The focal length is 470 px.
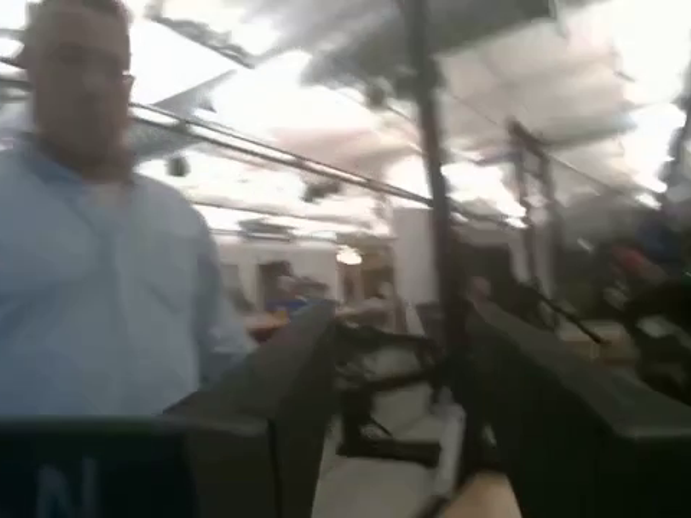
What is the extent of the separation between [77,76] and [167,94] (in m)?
2.79

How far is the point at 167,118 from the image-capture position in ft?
9.56

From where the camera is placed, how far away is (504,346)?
9.1 centimetres

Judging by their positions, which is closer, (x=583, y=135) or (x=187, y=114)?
(x=187, y=114)

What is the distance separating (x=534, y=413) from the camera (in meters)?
0.08

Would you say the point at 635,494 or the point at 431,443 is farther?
the point at 431,443

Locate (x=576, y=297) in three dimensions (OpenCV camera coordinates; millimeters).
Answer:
(1107, 183, 2221)

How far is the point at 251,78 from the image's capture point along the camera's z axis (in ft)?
9.91

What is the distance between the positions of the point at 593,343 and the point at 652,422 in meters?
2.13

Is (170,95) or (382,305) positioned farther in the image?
(382,305)

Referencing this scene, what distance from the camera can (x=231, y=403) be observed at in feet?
0.21

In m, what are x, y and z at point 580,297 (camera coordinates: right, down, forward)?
(1.120, 0.181, 2.204)

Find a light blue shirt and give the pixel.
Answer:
(56, 259)

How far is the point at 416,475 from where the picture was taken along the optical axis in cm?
79.7

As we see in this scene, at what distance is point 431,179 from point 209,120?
2.94 m

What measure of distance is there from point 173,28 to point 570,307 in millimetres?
2478

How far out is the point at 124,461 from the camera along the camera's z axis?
35 mm

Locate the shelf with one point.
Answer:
[393,312]

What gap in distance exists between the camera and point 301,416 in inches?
3.06
